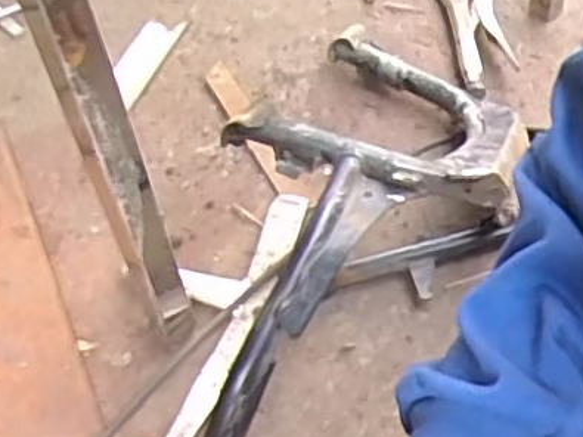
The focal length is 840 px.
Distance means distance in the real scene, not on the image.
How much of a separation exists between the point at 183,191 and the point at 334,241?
0.203m

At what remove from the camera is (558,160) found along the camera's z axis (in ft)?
0.993

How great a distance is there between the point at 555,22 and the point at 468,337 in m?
0.591

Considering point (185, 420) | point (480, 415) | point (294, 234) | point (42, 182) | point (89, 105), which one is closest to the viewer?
point (480, 415)

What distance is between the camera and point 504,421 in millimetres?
258

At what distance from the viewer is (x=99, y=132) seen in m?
0.454

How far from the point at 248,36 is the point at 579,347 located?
605 mm

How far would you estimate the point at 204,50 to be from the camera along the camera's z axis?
0.826m

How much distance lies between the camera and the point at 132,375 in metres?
0.606

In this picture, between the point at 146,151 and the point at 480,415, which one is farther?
the point at 146,151

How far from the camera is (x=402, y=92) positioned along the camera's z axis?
739 millimetres

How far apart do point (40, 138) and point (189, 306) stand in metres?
0.244

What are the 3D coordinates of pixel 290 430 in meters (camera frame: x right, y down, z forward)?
(-0.001, 0.145, 0.571)

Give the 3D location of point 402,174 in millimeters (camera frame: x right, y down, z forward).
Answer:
(76, -30, 578)

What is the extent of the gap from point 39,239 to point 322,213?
0.258 metres

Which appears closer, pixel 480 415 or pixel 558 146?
pixel 480 415

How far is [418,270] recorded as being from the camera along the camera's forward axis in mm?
627

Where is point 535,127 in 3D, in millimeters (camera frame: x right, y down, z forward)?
(213, -80, 730)

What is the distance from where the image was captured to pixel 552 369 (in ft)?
0.880

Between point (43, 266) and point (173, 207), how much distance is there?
11.2 cm

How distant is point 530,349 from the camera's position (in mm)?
274

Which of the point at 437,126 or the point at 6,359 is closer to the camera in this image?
the point at 6,359

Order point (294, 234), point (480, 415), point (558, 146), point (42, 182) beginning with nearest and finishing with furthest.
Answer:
1. point (480, 415)
2. point (558, 146)
3. point (294, 234)
4. point (42, 182)
